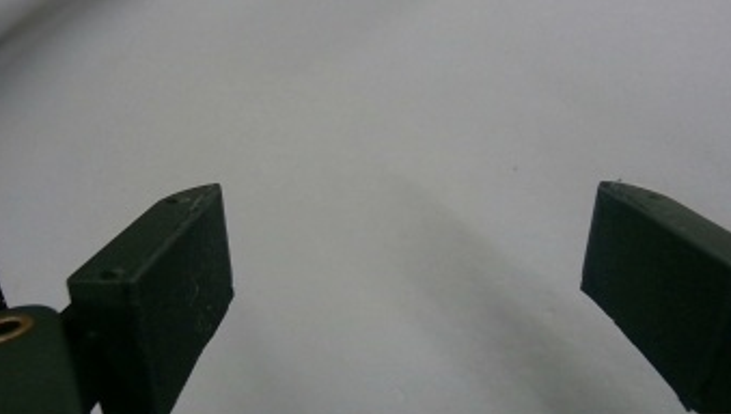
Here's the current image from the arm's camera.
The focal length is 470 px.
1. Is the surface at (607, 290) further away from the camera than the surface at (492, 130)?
No
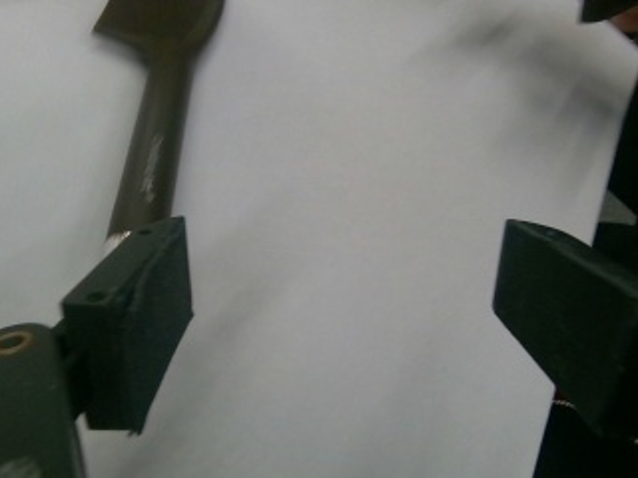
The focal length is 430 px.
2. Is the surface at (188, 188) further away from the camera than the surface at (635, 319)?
Yes
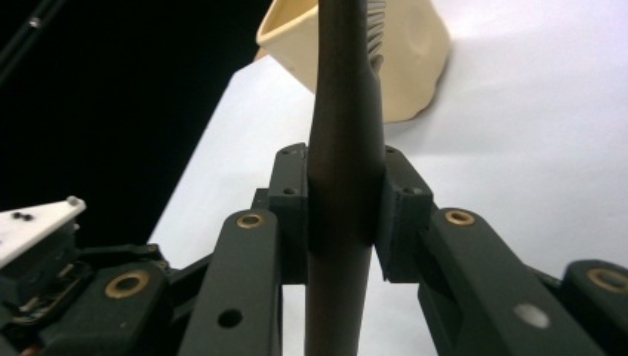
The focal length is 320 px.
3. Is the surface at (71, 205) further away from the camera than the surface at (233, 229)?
Yes
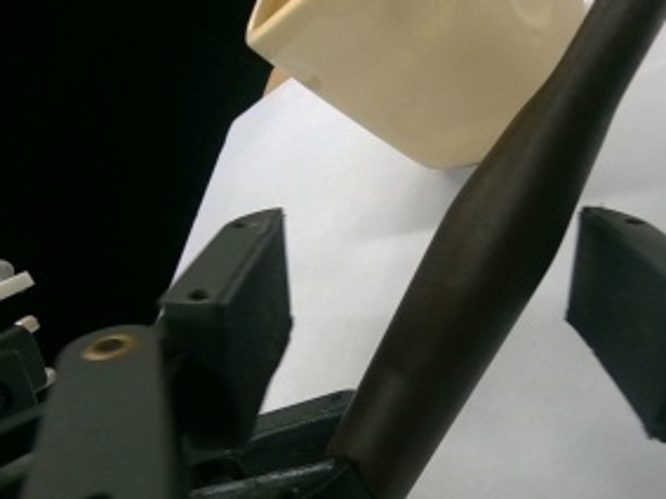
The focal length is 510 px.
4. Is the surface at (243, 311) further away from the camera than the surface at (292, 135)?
No
